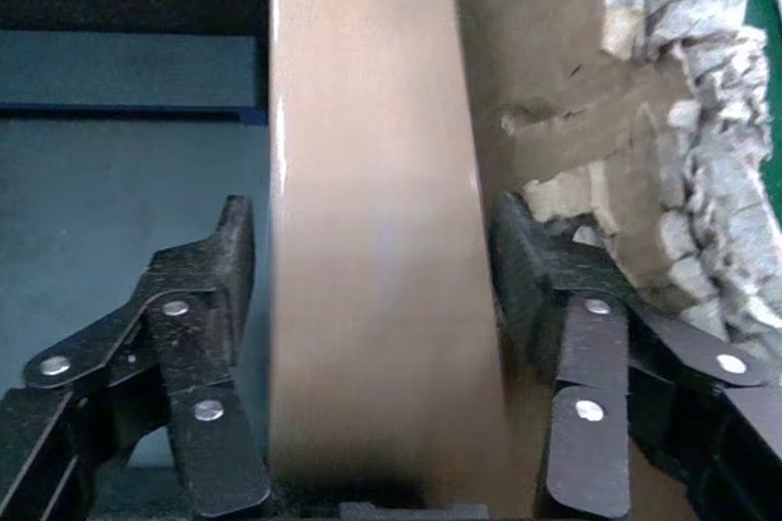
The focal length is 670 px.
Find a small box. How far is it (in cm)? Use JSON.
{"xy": [371, 142], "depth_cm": 14.9}
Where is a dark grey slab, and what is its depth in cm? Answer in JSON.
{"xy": [81, 230], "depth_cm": 33.7}
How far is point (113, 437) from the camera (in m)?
0.108
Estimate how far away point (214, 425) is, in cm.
8.7
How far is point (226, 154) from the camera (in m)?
0.354
